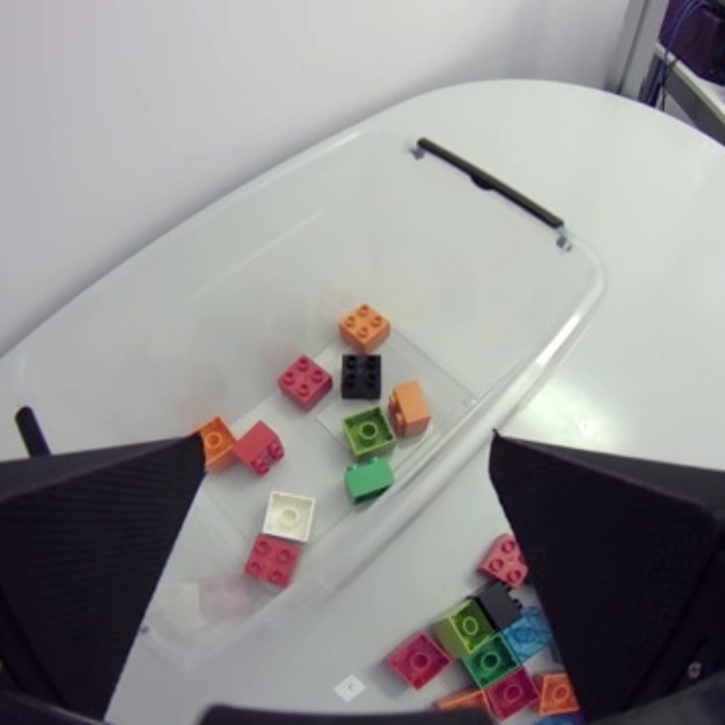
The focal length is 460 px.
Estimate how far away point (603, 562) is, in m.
0.061
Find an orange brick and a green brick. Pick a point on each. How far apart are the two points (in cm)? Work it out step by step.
Orange brick: pixel (407, 403), depth ≈ 33.0 cm
Green brick: pixel (460, 631), depth ≈ 24.7 cm
Gap in the image plane ≈ 14.8 cm
Depth gap = 33.0 − 24.7 = 8.3 cm
Total distance = √(gap in the image plane² + depth gap²) = √(14.8² + 8.3²) = 17.0 cm
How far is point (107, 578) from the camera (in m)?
0.061
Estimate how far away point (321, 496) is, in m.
0.326
